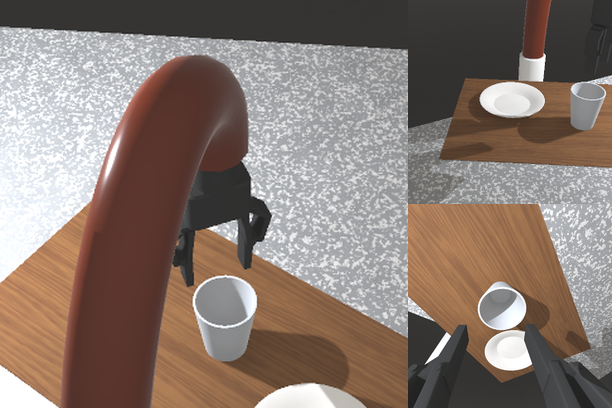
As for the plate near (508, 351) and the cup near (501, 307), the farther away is the plate.
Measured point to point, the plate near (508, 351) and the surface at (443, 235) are 13.9in apart.
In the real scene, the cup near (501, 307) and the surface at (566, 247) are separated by 7.5in, point to point.
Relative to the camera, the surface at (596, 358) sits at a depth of 16.2in.
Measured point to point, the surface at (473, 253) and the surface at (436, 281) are 4.4in apart.
